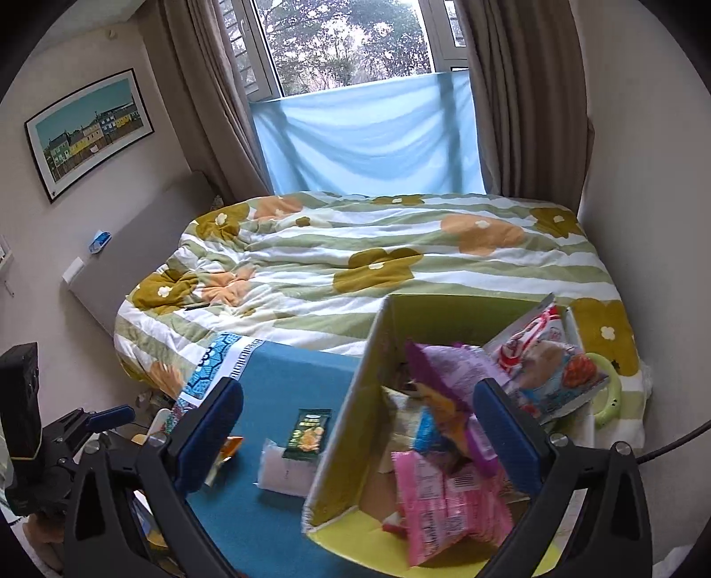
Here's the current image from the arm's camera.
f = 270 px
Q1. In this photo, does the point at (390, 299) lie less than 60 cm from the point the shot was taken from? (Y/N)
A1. Y

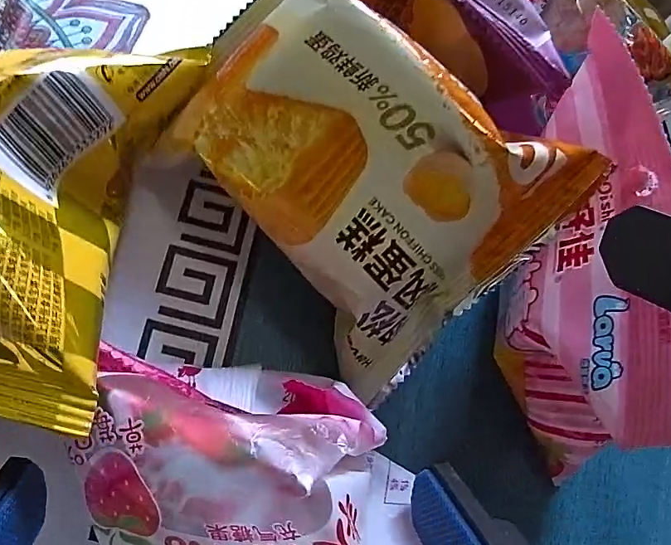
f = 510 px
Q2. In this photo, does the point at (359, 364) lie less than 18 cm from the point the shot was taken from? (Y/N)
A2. Y

